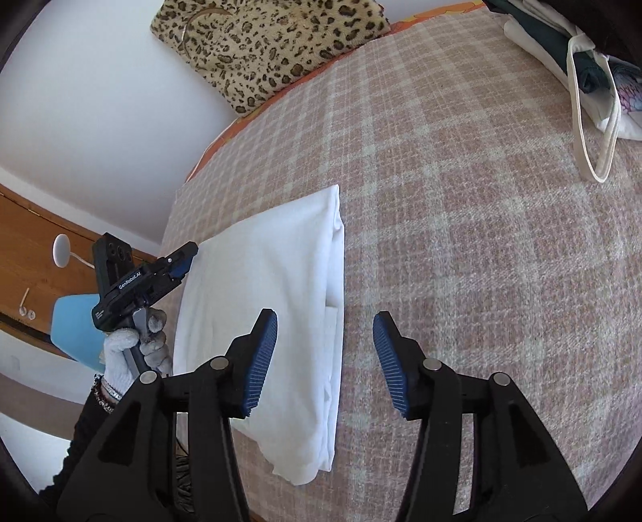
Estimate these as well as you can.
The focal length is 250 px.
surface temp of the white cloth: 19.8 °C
Estimate the camera's range to pixel (412, 58).
Around 19.7 centimeters
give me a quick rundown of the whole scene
A folded white cloth lies on a plaid-covered surface that looks like a bed, with black gripper jaws in the foreground. A gloved hand on the left holds another black gripper device near the cloth. A leopard-print item sits at the top, and a pile of fabric with a white strap is at the top right.
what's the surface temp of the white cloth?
19.8 °C
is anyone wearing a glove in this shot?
Yes, a pale glove.
Looking at this photo, what's the depth of the pink plaid blanket at (462, 241)?
Around 13.0 centimeters
For the log: distance between pixel (287, 128) and pixel (351, 452)?
Around 36.8 centimeters
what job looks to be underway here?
Someone seems to be folding a white cloth using hand-held grippers.
Measure the pink plaid blanket at (462, 241) to pixel (237, 368), straight line.
Around 13.3 centimeters
